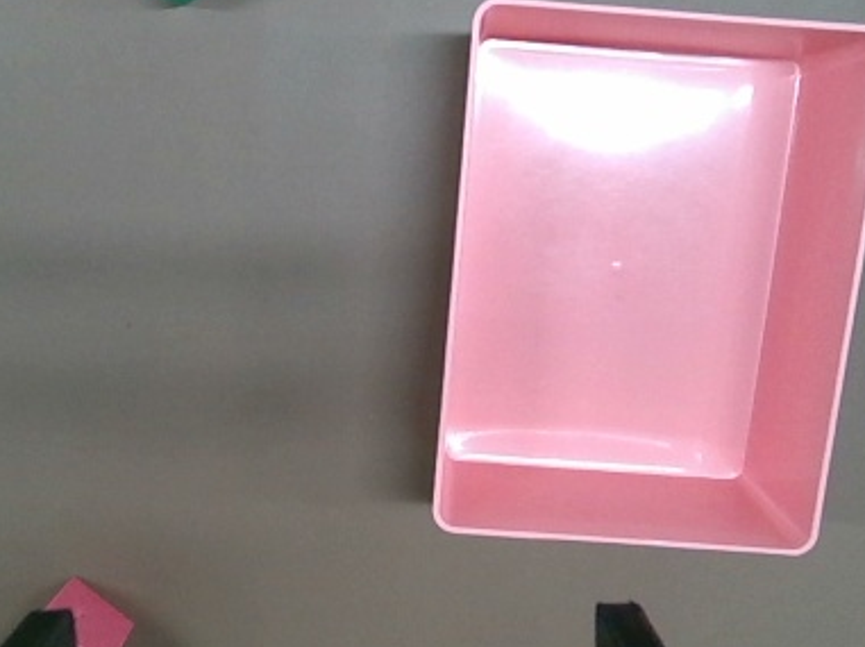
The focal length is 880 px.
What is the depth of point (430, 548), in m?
0.656
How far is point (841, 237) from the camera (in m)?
0.529
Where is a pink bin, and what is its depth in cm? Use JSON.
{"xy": [845, 275], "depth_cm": 52.1}
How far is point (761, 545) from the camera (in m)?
0.550
